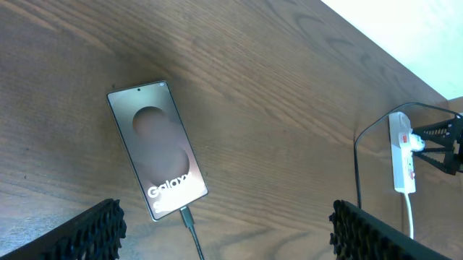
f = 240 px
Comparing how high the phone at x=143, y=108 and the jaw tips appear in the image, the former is higher.
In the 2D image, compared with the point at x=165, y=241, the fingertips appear higher.
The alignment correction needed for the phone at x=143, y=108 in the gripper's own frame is 4.4 inches left and 1.2 inches down.
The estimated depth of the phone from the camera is 11.4 inches.
